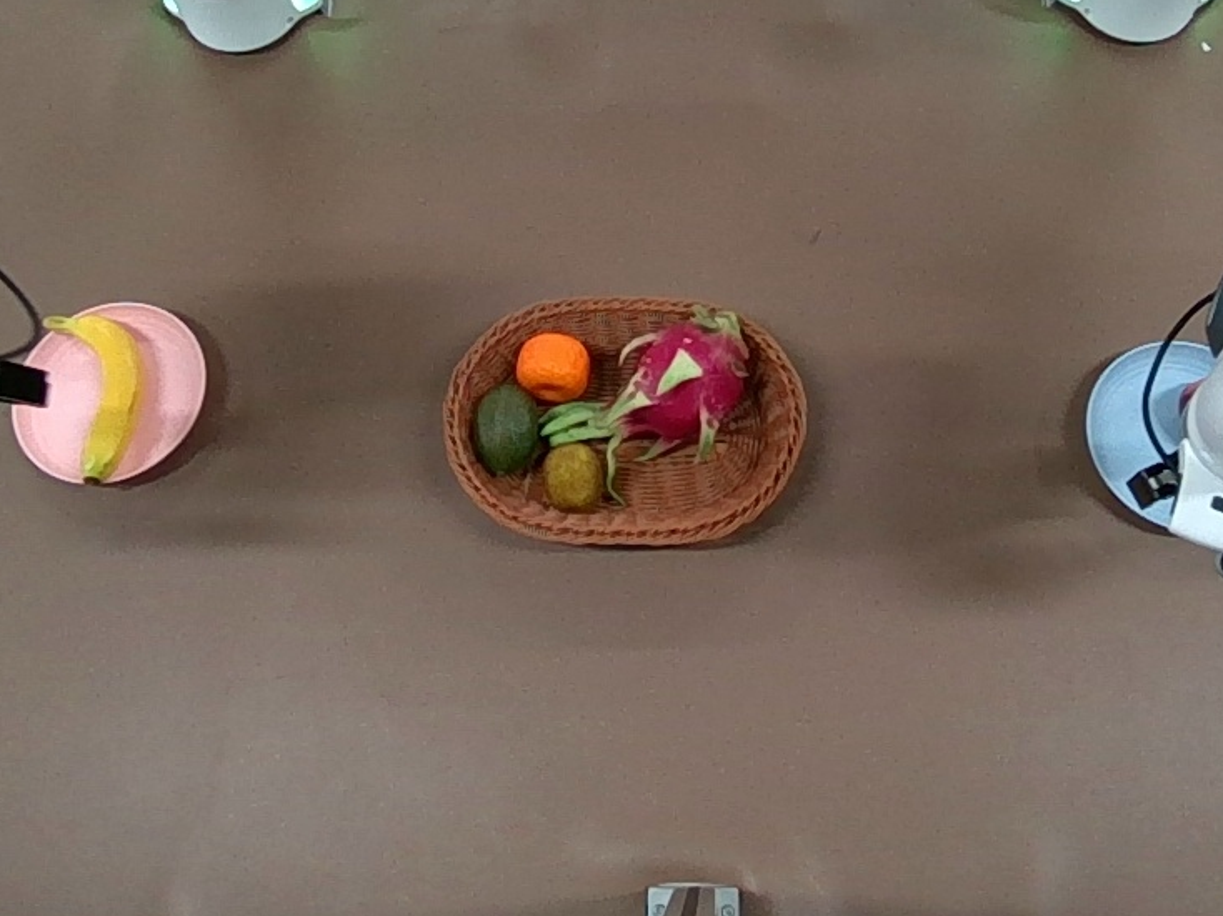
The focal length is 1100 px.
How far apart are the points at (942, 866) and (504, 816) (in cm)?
39.3
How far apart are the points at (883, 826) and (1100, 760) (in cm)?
20.9
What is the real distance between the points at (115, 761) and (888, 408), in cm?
81.0
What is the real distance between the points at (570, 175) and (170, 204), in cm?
44.7
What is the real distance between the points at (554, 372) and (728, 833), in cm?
45.2
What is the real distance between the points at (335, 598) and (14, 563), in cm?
32.3
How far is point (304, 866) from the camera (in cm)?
98.1
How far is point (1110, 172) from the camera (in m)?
1.22
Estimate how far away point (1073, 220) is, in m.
1.20
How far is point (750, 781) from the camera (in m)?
1.00
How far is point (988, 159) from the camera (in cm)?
122.5
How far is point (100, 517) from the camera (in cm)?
109.9
